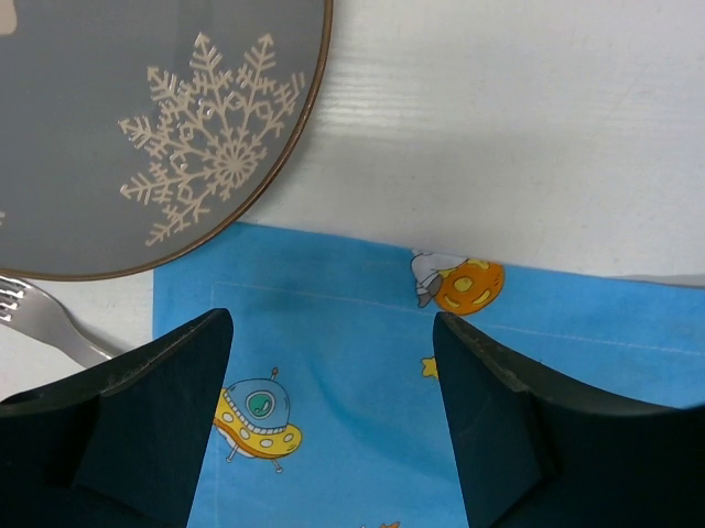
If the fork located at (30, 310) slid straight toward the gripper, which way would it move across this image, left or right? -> right
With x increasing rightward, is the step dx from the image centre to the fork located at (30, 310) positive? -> no
